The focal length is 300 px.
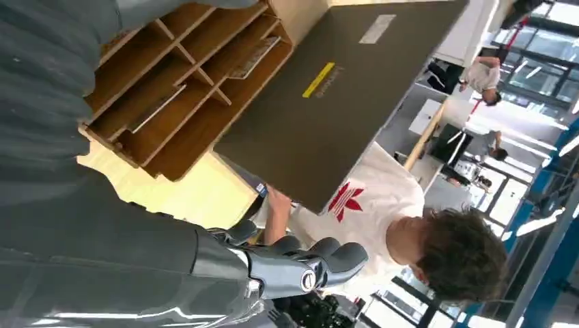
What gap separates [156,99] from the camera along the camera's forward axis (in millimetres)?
255

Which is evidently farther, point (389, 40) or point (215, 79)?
point (389, 40)

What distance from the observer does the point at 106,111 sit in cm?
25.1

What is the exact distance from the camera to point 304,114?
42.8 cm

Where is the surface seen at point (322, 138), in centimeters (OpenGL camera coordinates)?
(4.3, 3.6, -38.4)

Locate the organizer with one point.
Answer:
(184, 88)

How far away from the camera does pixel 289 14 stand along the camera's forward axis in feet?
1.63

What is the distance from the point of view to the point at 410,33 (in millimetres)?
411

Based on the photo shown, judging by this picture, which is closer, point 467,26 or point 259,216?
point 467,26

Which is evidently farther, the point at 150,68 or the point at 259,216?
the point at 259,216

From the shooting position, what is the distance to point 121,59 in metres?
0.25

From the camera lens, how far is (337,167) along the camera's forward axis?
0.35m

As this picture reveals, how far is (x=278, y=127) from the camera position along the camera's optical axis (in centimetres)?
43.8

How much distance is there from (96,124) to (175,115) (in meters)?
0.06

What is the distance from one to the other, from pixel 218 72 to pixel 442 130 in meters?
3.27

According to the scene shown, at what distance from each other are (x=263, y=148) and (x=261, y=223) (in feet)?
2.28

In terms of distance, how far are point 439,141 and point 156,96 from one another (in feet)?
10.83

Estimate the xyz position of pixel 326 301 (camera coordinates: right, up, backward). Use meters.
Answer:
(0.254, -0.939, -2.052)
